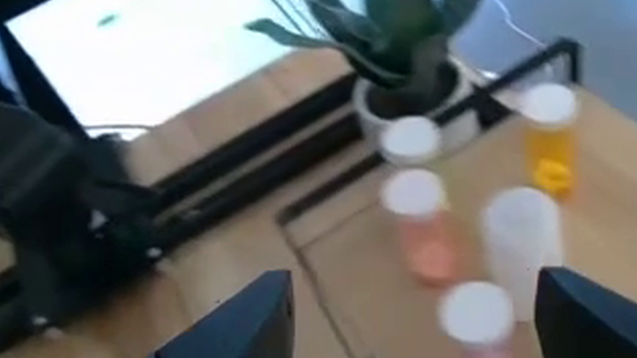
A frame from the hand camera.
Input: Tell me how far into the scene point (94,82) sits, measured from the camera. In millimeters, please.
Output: Roughly 2427 millimeters.
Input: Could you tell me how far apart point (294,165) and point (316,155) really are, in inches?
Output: It comes to 1 inch.
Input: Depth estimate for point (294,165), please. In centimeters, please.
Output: Depth: 63 centimeters.
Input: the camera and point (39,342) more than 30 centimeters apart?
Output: Yes
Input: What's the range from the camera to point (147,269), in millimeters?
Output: It's roughly 591 millimeters from the lens.
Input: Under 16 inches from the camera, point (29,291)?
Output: No
